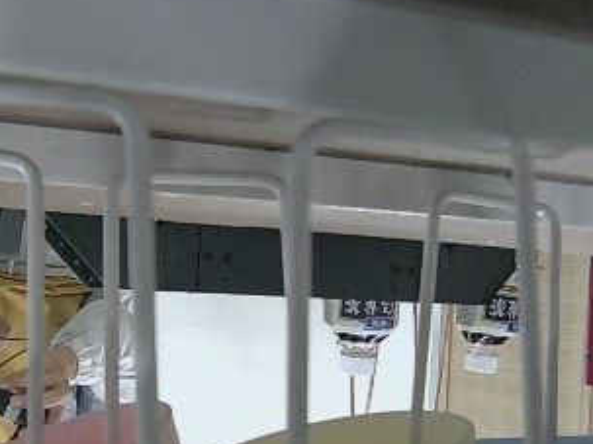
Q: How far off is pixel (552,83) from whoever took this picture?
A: 0.123m
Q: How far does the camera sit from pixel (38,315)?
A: 0.196m
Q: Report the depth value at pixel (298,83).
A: 0.106m
